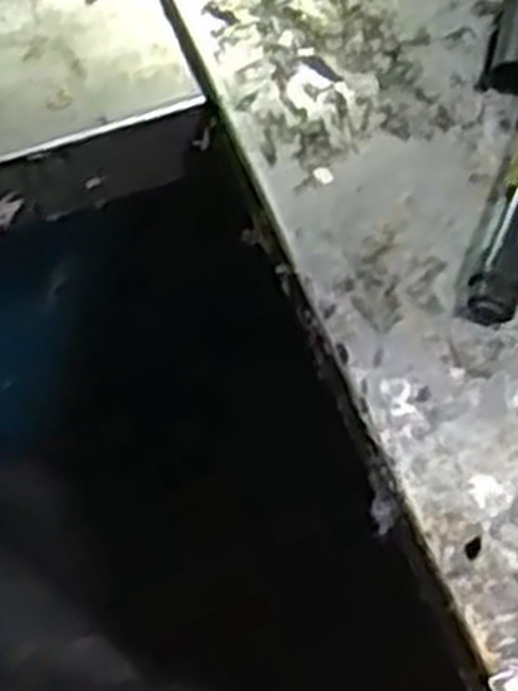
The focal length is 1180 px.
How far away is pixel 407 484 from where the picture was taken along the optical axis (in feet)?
1.08

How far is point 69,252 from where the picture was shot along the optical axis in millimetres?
539

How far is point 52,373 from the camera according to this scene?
0.56 m

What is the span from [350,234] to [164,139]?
79 mm

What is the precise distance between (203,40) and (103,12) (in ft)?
0.14

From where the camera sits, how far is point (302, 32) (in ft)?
1.31

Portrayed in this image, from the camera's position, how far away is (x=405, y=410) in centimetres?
33.8

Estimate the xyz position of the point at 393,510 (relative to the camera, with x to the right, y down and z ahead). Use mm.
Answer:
(37, 45, 333)

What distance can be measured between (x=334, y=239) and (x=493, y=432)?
7.5cm

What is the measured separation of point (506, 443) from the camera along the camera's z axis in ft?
1.10

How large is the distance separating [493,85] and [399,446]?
13.1 cm

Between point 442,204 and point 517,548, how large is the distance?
109mm

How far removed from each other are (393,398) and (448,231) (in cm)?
5.9

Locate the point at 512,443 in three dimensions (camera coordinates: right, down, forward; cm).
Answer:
(7.0, 2.7, 33.6)

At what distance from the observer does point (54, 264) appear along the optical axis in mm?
541

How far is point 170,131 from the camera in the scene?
39.8 centimetres

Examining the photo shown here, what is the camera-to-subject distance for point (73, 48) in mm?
402

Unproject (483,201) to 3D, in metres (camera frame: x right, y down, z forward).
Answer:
(0.069, -0.045, 0.371)
